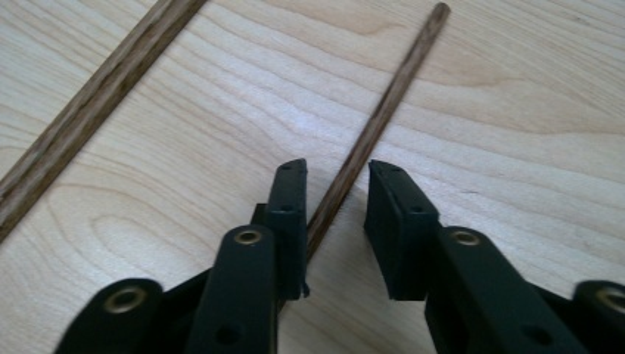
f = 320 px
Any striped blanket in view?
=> no
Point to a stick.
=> (369, 136)
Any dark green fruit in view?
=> no
